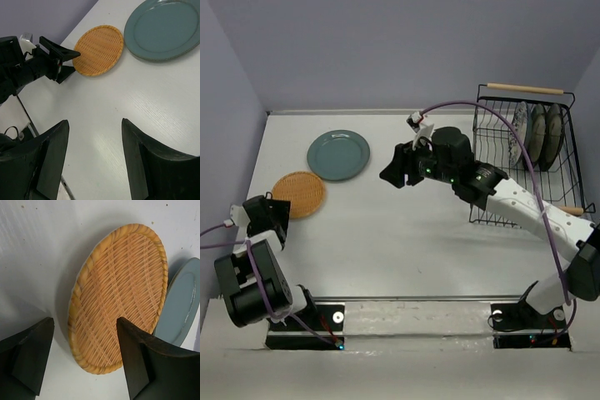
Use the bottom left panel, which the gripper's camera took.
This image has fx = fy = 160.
Q1. find the forward offset of the orange woven plate at <118, 296> from the fingertips along the gripper's pointing direction
A1. 4.3 centimeters

Q2. What lateral offset separates the orange woven plate at <118, 296> from the gripper's fingertips?
A2. 3.9 centimeters to the right

